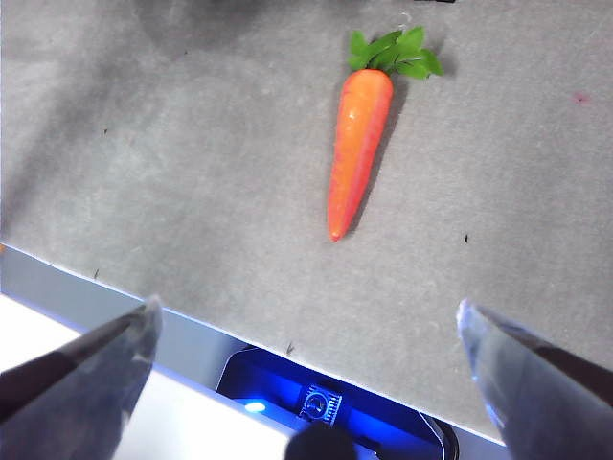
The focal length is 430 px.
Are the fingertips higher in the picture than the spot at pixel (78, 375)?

yes

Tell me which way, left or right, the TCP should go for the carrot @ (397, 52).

right

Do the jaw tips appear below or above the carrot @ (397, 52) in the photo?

below

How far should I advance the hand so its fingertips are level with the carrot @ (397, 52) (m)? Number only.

0.253

